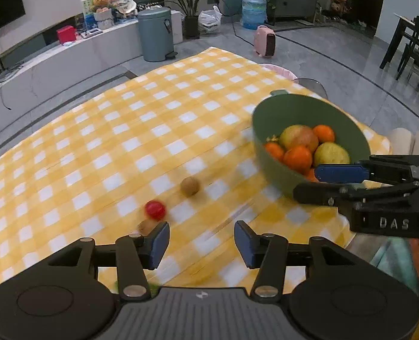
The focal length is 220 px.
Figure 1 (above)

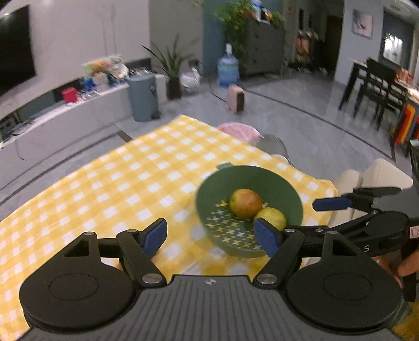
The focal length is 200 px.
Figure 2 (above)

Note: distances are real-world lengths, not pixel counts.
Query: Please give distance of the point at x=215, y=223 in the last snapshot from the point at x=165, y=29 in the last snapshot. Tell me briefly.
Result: ~220.3 cm
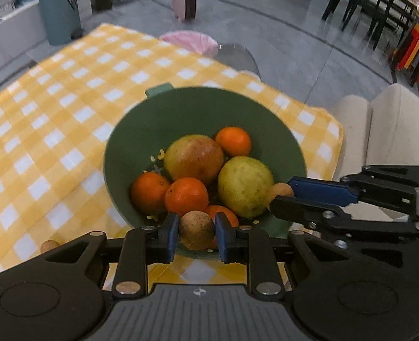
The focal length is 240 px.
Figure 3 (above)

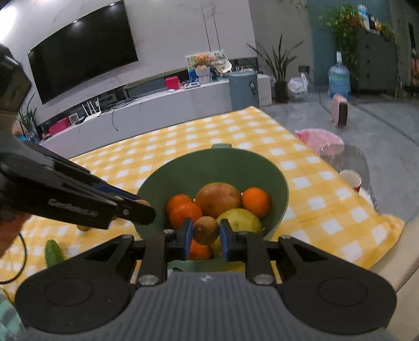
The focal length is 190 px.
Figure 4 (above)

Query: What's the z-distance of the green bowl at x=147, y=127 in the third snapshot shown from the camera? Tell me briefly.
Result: Roughly 26.7 cm from the viewpoint.
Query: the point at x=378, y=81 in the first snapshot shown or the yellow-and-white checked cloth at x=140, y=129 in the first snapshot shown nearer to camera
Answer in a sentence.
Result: It's the yellow-and-white checked cloth at x=140, y=129 in the first snapshot shown.
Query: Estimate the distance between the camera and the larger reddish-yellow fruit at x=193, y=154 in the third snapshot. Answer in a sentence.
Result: Its depth is about 25.1 cm.
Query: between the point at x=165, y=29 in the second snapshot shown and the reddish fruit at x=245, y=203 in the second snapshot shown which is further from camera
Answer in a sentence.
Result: The point at x=165, y=29 in the second snapshot shown lies farther out.
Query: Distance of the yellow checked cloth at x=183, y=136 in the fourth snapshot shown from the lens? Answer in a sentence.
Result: That's 57.7 cm.
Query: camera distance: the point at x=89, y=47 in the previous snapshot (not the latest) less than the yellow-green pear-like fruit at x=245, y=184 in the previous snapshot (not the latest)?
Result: nope
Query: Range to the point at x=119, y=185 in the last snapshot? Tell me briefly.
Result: Estimated at 43.3 cm.
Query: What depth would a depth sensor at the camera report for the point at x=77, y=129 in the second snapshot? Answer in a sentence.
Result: The camera is 139.0 cm from the point at x=77, y=129 in the second snapshot.
